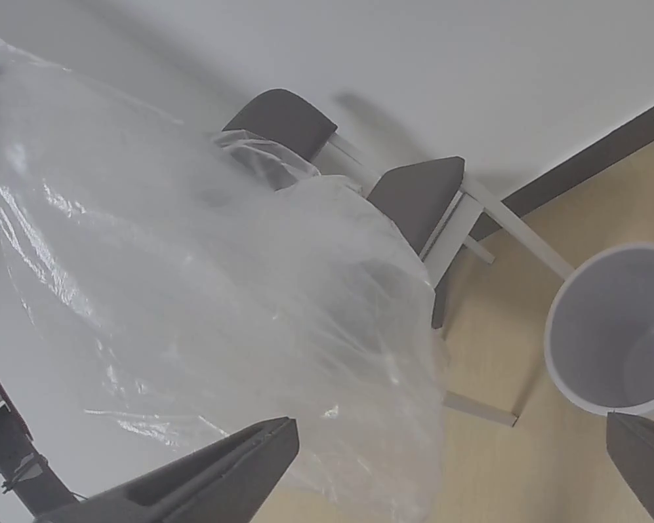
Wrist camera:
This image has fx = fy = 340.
- depth reading for the surface at (586, 386): 35.3 centimetres
- camera-nearest of the surface at (241, 112) and the surface at (440, 51): The surface at (440, 51)
- depth at the surface at (393, 81): 74.6 centimetres
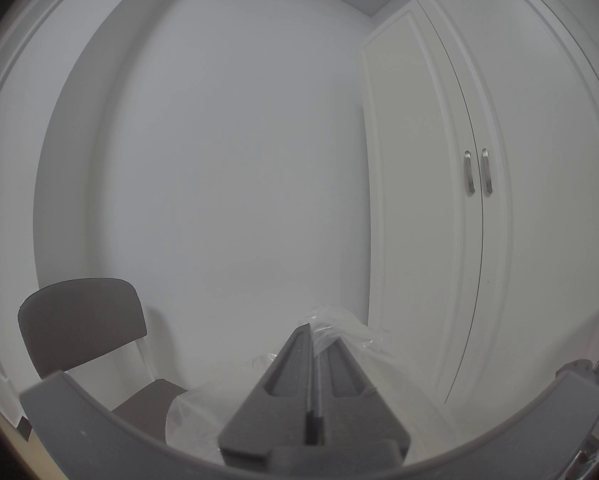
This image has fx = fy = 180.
- depth reading for the surface at (341, 219): 88.6 centimetres
- camera-nearest of the surface at (279, 195) and the surface at (352, 295): The surface at (279, 195)
- depth at the surface at (368, 75): 56.6 centimetres
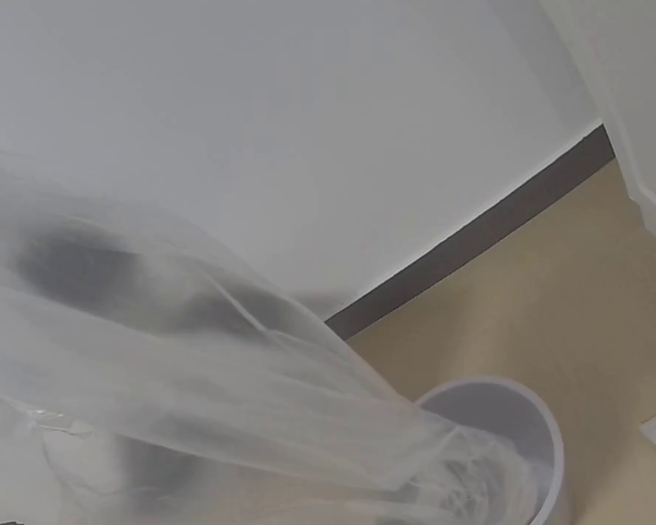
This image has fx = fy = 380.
- depth reading for the surface at (174, 22): 62.4 centimetres
- depth at the surface at (120, 191): 78.7 centimetres
